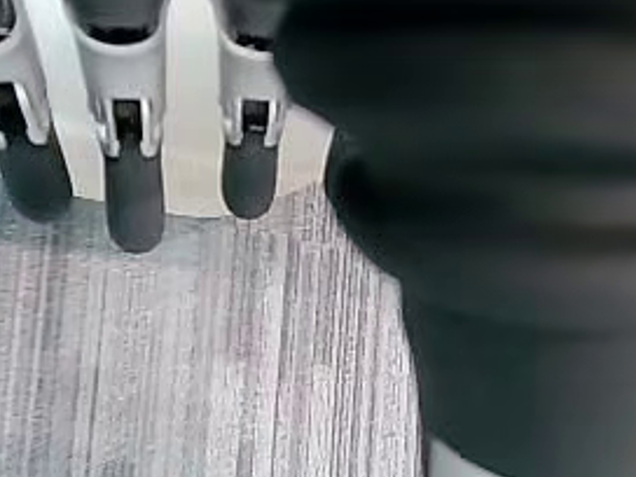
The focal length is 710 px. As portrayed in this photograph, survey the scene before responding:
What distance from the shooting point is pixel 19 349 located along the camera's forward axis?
50.7 centimetres

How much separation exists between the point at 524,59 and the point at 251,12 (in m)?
0.082

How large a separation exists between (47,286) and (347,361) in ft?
0.913

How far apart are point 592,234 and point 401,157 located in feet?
0.055

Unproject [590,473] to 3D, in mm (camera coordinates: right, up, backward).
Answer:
(25, -21, -64)

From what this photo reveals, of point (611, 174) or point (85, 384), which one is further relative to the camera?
point (85, 384)

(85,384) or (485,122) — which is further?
(85,384)

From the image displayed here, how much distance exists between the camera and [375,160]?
65 millimetres

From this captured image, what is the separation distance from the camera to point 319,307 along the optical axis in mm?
649

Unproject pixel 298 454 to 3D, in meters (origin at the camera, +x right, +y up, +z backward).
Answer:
(-0.018, -0.193, -0.613)

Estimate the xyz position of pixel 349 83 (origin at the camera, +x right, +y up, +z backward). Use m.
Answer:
(0.002, 0.013, -0.064)

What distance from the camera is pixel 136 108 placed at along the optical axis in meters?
0.161

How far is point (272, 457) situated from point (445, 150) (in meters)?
0.576

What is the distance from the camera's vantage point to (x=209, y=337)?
1.928 feet

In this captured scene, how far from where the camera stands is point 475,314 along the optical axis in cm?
6.4

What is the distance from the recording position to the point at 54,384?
0.515 m

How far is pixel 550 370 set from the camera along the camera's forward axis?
63mm

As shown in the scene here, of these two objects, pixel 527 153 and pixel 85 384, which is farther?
pixel 85 384

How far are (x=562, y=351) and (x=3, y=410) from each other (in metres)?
0.514

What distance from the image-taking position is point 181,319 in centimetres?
57.7
